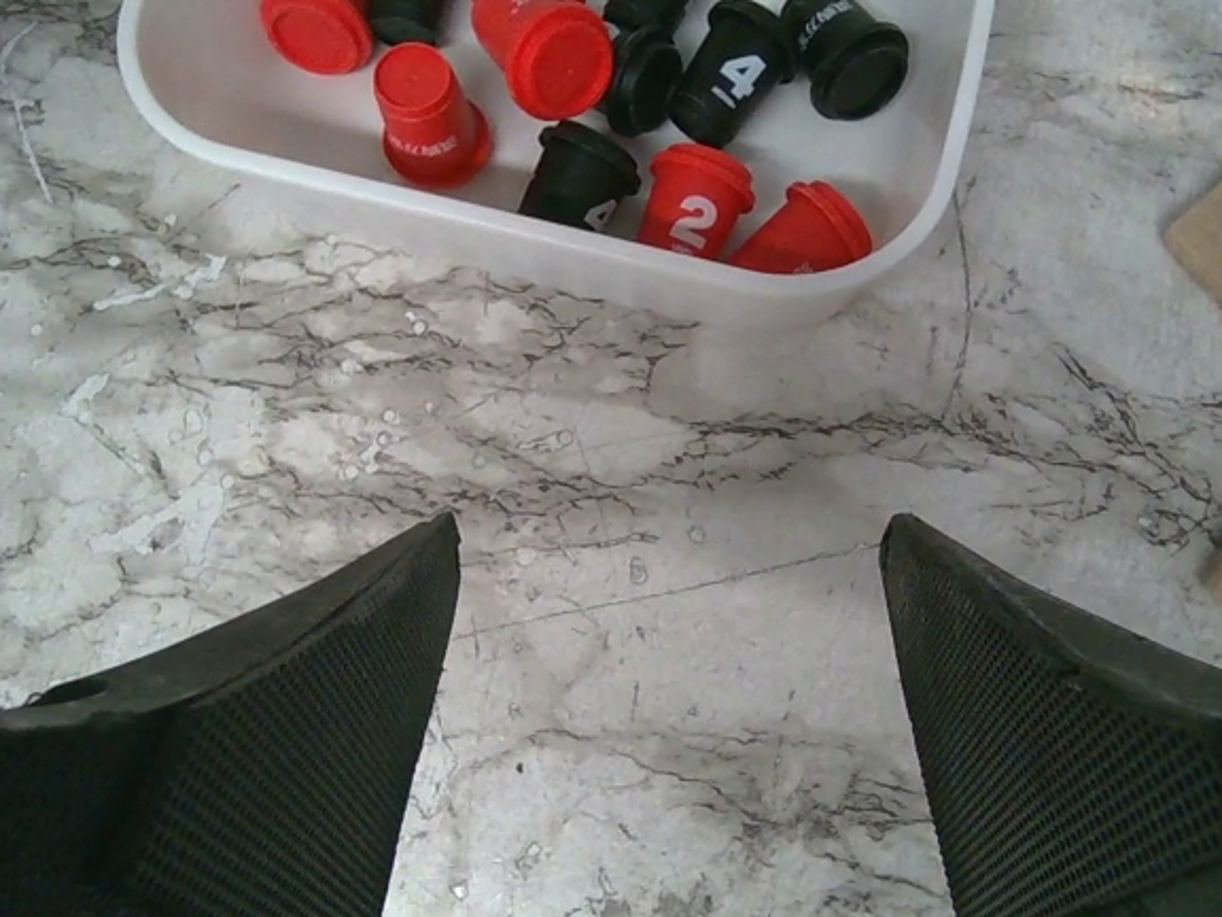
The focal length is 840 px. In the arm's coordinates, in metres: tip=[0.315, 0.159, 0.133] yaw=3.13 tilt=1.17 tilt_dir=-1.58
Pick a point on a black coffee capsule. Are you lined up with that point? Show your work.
Black coffee capsule: pixel (856, 56)
Going straight down, the gripper lands at: (671, 608)
Error right in the picture: about 0.062 m
Error up in the picture: about 0.173 m
Picture right, in the arm's axes = (cos(yaw), sin(yaw)) = (cos(3.13), sin(3.13)) = (-1.000, 0.012)
Picture up, in the arm's axes = (-sin(yaw), cos(yaw)) = (-0.012, -1.000)
Move = error right * picture right + error up * picture up = 0.062 * (-1.000, 0.012) + 0.173 * (-0.012, -1.000) = (-0.064, -0.172) m
New position = tip + move = (0.315, 0.159) + (-0.064, -0.172) = (0.251, -0.013) m
Distance to move = sqrt((-0.064)^2 + (-0.172)^2) = 0.184 m
Lined up (within 0.02 m)? 0.184 >= 0.02, so no
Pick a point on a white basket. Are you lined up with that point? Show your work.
White basket: pixel (204, 77)
Going straight down, the gripper lands at: (671, 608)
Error right in the picture: about -0.149 m
Error up in the picture: about 0.163 m
Picture right, in the arm's axes = (cos(yaw), sin(yaw)) = (cos(3.13), sin(3.13)) = (-1.000, 0.012)
Picture up, in the arm's axes = (-sin(yaw), cos(yaw)) = (-0.012, -1.000)
Move = error right * picture right + error up * picture up = -0.149 * (-1.000, 0.012) + 0.163 * (-0.012, -1.000) = (0.147, -0.165) m
New position = tip + move = (0.315, 0.159) + (0.147, -0.165) = (0.462, -0.006) m
Distance to move = sqrt(0.147^2 + (-0.165)^2) = 0.221 m
Lined up (within 0.02 m)? 0.221 >= 0.02, so no
